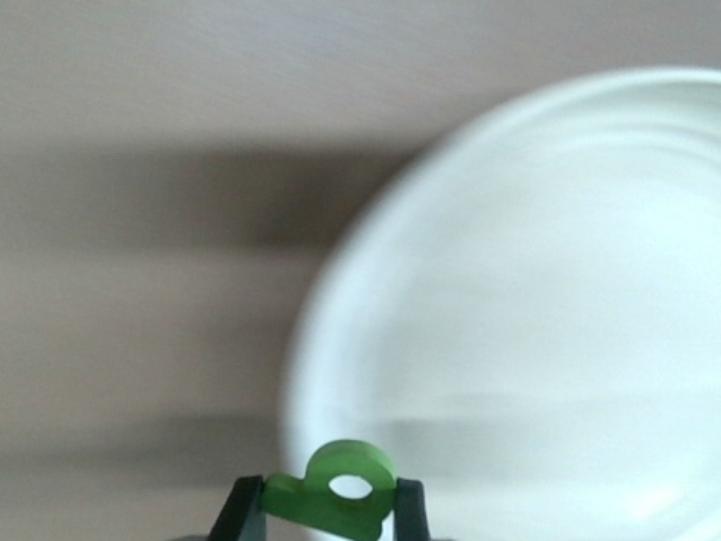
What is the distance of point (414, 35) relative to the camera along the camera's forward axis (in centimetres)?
16.6

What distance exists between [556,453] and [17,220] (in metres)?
0.185

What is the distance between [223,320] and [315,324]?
2.9 centimetres

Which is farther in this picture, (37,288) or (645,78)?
(37,288)

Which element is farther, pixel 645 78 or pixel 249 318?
pixel 249 318

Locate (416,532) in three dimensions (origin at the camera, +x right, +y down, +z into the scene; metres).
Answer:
(0.012, 0.057, 0.126)

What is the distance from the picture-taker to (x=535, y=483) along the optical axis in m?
0.199

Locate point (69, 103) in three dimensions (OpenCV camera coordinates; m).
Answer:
(-0.080, -0.046, 0.166)

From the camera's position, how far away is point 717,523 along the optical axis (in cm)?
20.5

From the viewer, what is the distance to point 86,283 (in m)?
0.179

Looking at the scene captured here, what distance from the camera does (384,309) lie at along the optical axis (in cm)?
17.4

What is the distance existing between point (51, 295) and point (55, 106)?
5.5 cm

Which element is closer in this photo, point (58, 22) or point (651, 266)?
point (58, 22)

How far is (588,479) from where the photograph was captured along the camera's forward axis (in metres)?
0.200

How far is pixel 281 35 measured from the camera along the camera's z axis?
6.46 inches

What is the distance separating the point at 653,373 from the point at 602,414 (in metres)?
0.021

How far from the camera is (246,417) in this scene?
19.3 centimetres

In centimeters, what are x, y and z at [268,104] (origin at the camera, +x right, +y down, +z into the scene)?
(-2.6, -4.6, 16.8)

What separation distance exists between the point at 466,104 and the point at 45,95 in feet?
0.384

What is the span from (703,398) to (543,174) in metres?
0.098

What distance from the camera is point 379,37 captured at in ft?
0.542
